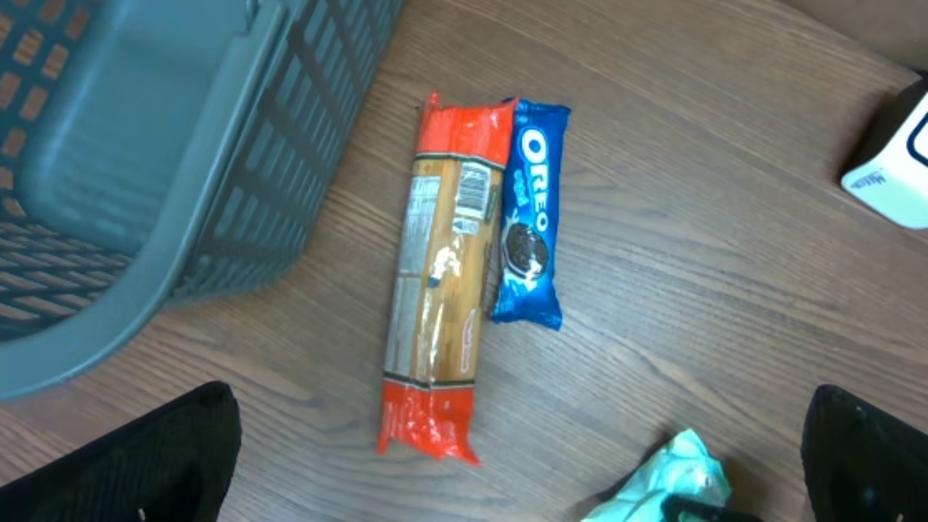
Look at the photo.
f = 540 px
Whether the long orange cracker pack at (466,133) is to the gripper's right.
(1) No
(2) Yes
1

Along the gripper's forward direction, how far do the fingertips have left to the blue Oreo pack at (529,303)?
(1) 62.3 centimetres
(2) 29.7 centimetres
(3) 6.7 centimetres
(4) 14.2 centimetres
2

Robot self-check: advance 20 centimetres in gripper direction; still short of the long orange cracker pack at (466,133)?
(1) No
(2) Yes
2

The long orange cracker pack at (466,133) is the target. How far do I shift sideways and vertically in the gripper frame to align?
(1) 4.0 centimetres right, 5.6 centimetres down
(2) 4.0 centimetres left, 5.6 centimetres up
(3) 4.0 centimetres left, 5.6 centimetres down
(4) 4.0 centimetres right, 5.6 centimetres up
3

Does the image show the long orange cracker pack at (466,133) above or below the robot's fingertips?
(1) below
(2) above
2

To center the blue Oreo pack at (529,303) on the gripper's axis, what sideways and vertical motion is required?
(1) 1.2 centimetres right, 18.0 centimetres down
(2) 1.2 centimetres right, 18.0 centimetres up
1

